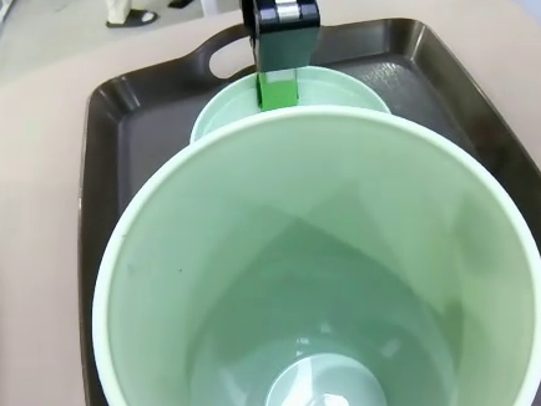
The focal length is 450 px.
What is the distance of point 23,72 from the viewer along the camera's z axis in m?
2.141

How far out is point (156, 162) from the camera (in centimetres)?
32.0

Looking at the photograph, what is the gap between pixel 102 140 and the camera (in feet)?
1.066

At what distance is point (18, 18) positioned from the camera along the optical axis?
2604 millimetres

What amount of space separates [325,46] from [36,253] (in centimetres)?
27.9

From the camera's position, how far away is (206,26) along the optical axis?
16.98 inches

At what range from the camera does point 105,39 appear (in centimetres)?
217.9

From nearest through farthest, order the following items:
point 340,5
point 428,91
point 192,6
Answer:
1. point 428,91
2. point 340,5
3. point 192,6

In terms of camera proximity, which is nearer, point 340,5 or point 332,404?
point 332,404

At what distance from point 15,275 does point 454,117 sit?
340 millimetres

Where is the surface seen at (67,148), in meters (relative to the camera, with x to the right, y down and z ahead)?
(-0.168, -0.046, 0.348)

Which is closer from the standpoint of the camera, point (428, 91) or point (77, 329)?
point (77, 329)

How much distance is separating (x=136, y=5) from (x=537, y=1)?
2.032 m

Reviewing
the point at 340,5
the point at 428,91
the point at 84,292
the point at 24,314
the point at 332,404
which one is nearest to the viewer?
the point at 332,404

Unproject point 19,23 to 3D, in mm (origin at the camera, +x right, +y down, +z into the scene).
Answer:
(-1698, -1219, 2550)

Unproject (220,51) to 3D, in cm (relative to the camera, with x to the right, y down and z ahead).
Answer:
(-4.3, -12.7, 36.4)

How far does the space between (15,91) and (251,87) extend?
292 mm

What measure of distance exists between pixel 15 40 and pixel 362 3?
2721 millimetres

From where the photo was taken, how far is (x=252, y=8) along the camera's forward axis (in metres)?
0.212

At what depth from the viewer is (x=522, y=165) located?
0.262 m

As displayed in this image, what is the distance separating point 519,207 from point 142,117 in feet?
0.947

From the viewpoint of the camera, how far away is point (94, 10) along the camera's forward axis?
2.428 metres

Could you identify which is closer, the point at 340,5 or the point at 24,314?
the point at 24,314
